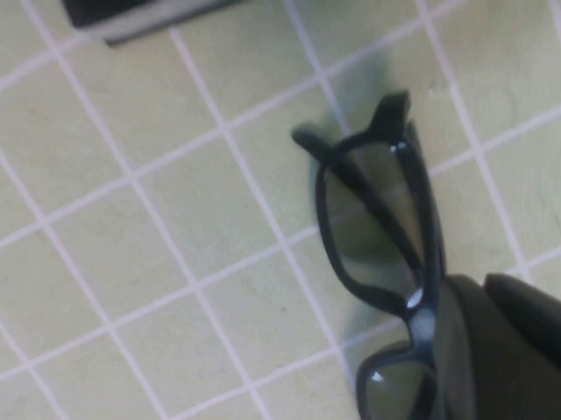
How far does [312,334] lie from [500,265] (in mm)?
76

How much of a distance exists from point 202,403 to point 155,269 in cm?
6.0

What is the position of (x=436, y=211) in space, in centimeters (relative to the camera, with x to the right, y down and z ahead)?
(5.7, -0.4, 19.4)

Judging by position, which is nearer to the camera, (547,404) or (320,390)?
(547,404)

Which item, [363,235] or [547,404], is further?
[363,235]

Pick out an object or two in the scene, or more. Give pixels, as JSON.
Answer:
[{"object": "glasses", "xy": [372, 210]}]

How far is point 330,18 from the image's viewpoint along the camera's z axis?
0.580 feet

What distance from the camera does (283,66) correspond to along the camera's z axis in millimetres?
181

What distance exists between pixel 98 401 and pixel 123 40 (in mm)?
141

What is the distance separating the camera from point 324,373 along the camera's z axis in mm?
213

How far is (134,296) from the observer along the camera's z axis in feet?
0.675

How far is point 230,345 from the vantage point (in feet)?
0.692

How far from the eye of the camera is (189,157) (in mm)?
190

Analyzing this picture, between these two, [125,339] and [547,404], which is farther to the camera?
[125,339]

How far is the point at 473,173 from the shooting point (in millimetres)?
190

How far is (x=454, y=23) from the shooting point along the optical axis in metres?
0.177

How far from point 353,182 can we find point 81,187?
9.9 centimetres

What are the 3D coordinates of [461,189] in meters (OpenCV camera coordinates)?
(0.066, -0.011, 0.192)
